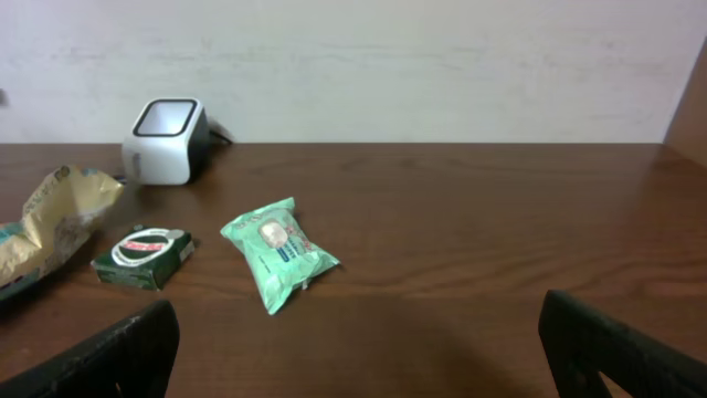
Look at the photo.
To get the small dark green packet at pixel (146, 258) over to the mint-green packet at pixel (285, 259), would it have to go right or left in the image? right
In terms of width, is the small dark green packet at pixel (146, 258) smaller than 9 centimetres? yes
